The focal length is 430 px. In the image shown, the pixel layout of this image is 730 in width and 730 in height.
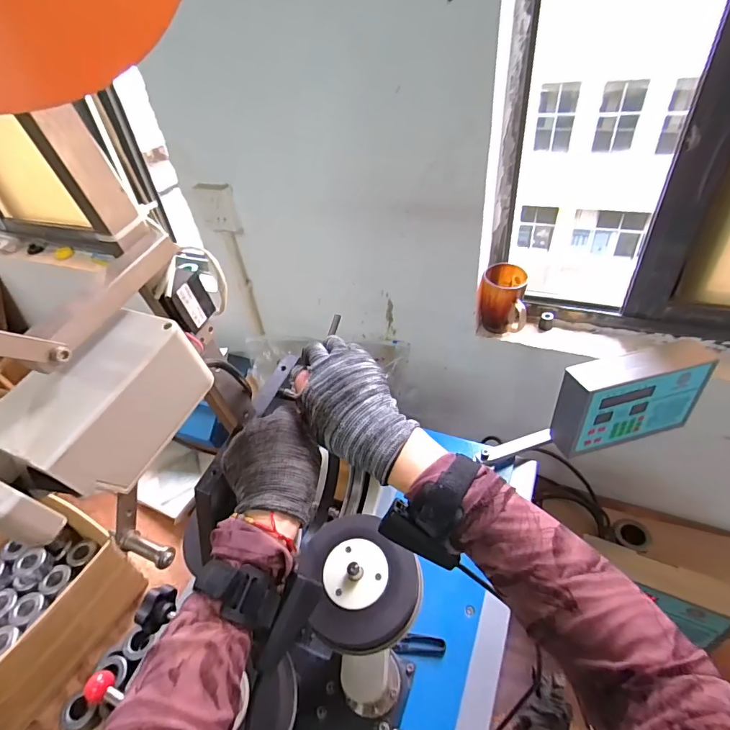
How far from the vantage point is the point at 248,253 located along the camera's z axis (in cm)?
96.0

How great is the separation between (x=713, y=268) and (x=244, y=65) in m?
0.854

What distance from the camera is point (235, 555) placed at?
1.042 feet

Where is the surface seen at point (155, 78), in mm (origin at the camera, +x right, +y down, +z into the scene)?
(-374, -514, 775)

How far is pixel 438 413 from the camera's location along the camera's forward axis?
102.4cm

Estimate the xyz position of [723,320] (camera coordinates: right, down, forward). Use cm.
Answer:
(58.5, -7.3, 70.6)

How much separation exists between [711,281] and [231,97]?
0.892 meters

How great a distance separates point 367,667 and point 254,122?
0.887m

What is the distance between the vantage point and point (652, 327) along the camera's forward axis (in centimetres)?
77.5

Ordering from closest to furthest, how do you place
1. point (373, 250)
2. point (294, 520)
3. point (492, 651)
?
point (294, 520) → point (492, 651) → point (373, 250)

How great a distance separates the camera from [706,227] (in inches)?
26.16

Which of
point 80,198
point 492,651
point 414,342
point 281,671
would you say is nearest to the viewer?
point 80,198

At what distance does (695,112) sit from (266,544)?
2.428ft

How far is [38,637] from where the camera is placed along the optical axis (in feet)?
2.382

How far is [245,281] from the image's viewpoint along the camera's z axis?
1003mm

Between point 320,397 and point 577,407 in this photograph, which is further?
point 577,407

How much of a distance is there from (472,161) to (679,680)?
635mm

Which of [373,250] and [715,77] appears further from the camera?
[373,250]

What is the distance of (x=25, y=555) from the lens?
922mm

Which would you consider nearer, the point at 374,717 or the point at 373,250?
the point at 374,717

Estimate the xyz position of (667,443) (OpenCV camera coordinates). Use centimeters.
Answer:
(65.5, 16.9, 93.7)

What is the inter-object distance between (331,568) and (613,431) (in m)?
0.495

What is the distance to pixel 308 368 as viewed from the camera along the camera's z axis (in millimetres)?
394
